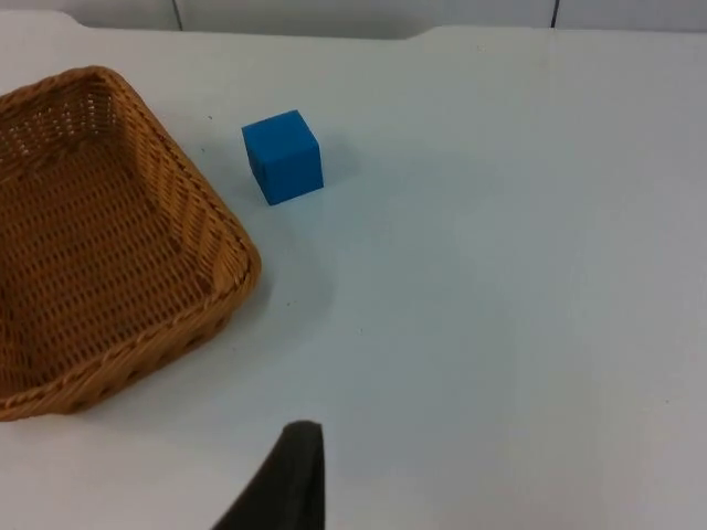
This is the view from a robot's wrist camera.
Q: distance between the spot at pixel (x=473, y=419) and the spot at pixel (x=277, y=78), in millimetres? Roughly is fine.

About 398 millimeters.

Compared with the spot at pixel (x=513, y=228), is the spot at pixel (x=217, y=449) farther from the camera?

No.

Which is closest to the camera between the spot at pixel (x=473, y=419) and the spot at pixel (x=277, y=78)?

The spot at pixel (x=473, y=419).

Which is more close to camera, the spot at pixel (x=297, y=342) or the spot at pixel (x=599, y=124)?

The spot at pixel (x=297, y=342).

depth from camera for the spot at pixel (x=362, y=350)
In millimetres, please. Roughly is fine.

About 478 millimeters.

Distance between the spot at pixel (x=599, y=124) and the spot at pixel (x=217, y=449) please
In millimetres, please. Roughly is fine.

About 430 millimeters.

